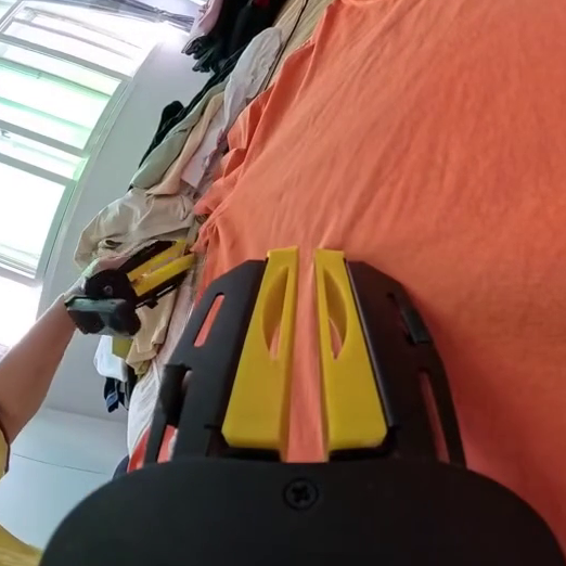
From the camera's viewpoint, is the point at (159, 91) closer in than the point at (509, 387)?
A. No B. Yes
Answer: A
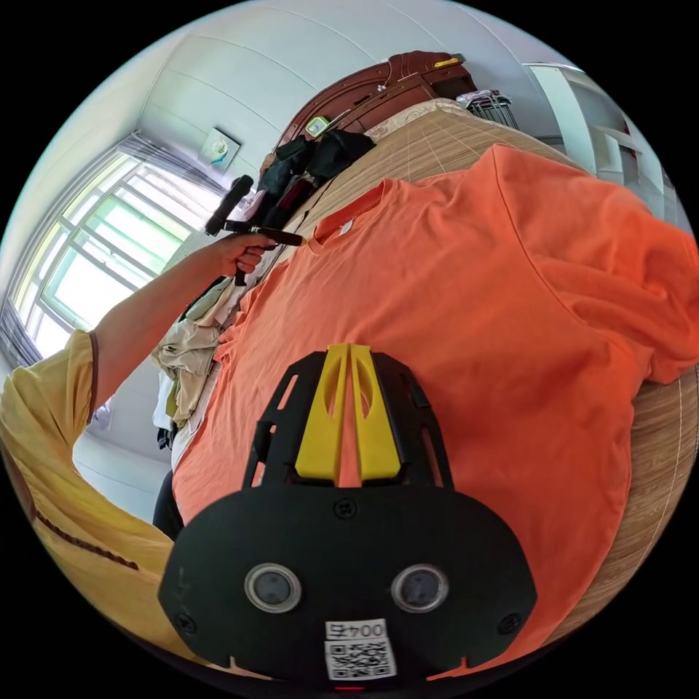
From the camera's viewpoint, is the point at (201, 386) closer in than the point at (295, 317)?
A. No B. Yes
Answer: A
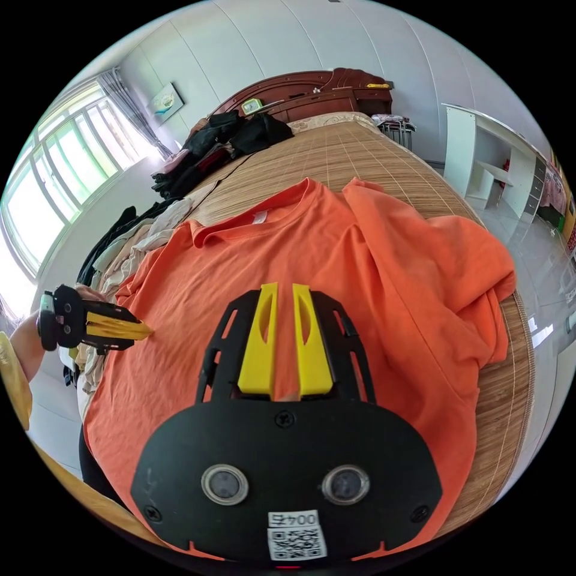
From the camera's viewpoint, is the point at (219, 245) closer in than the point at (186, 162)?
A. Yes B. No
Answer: A
